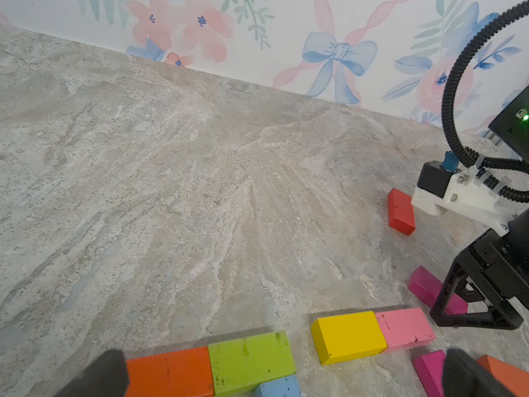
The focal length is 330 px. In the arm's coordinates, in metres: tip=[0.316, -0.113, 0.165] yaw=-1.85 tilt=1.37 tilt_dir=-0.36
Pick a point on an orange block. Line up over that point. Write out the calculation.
Orange block: at (168, 379)
Spot straight below the gripper: below the image
Gap right in the image ~ -0.024 m
Gap up in the image ~ 0.039 m
Image right, in the arm's axes = (cos(yaw), sin(yaw)) = (cos(-1.85), sin(-1.85)) = (-0.276, -0.961)
Image up, in the arm's axes = (-sin(yaw), cos(yaw)) = (0.961, -0.276)
Move = gap right * image right + gap up * image up = -0.024 * (-0.276, -0.961) + 0.039 * (0.961, -0.276) = (0.044, 0.012) m
Goal = tip + move = (0.316, -0.113) + (0.044, 0.012) = (0.360, -0.101) m
Length of the move = sqrt(0.044**2 + 0.012**2) = 0.046 m
Lined up already (within 0.02 m)? 0.046 >= 0.02, so no
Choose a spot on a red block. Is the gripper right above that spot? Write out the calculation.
Red block: at (401, 211)
Spot straight below the gripper: below the image
Gap right in the image ~ 0.203 m
Gap up in the image ~ 0.245 m
Image right, in the arm's axes = (cos(yaw), sin(yaw)) = (cos(-1.85), sin(-1.85)) = (-0.276, -0.961)
Image up, in the arm's axes = (-sin(yaw), cos(yaw)) = (0.961, -0.276)
Move = gap right * image right + gap up * image up = 0.203 * (-0.276, -0.961) + 0.245 * (0.961, -0.276) = (0.179, -0.263) m
Goal = tip + move = (0.316, -0.113) + (0.179, -0.263) = (0.495, -0.376) m
Length of the move = sqrt(0.179**2 + (-0.263)**2) = 0.318 m
Lined up (within 0.02 m)? 0.318 >= 0.02, so no
